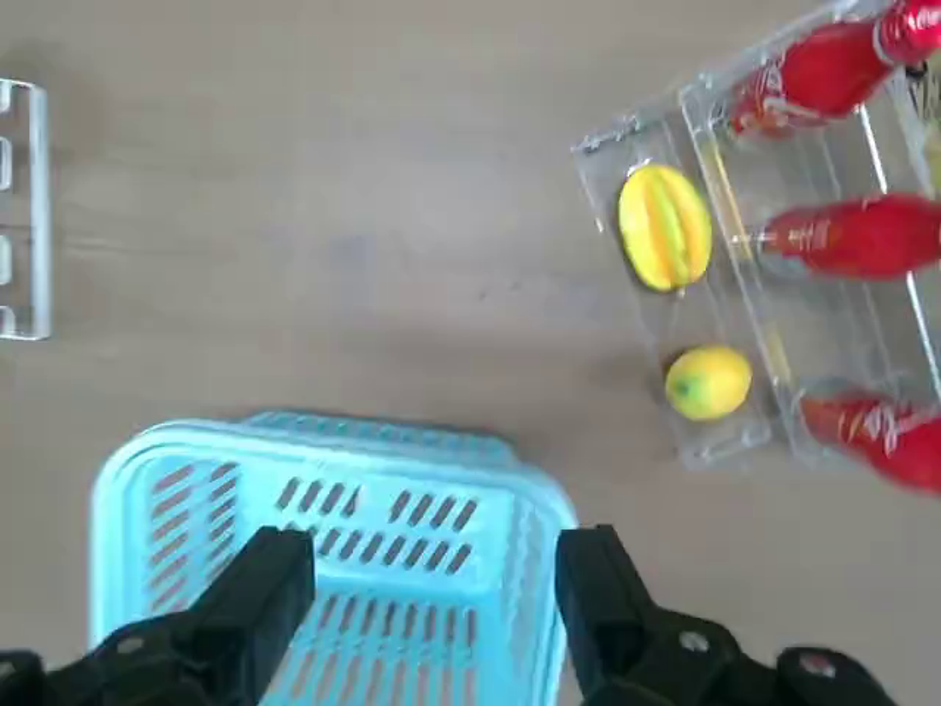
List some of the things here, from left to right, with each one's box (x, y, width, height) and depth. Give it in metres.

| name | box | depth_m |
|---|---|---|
| clear plastic bin | [0, 78, 51, 262] | 0.521 |
| light blue plastic basket | [90, 412, 485, 294] | 0.564 |
| clear plastic bin | [575, 0, 366, 468] | 0.525 |
| yellow lemon | [619, 165, 93, 126] | 0.450 |
| yellow lemon | [665, 346, 88, 75] | 0.464 |
| red bottle | [722, 0, 219, 137] | 0.294 |
| red bottle | [759, 194, 182, 85] | 0.308 |
| red bottle | [800, 381, 141, 112] | 0.343 |

